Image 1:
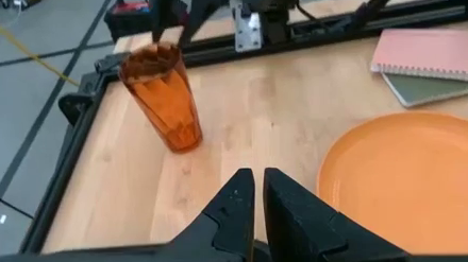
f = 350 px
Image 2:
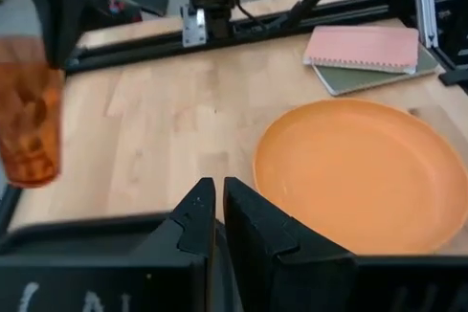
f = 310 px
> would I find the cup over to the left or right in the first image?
Left.
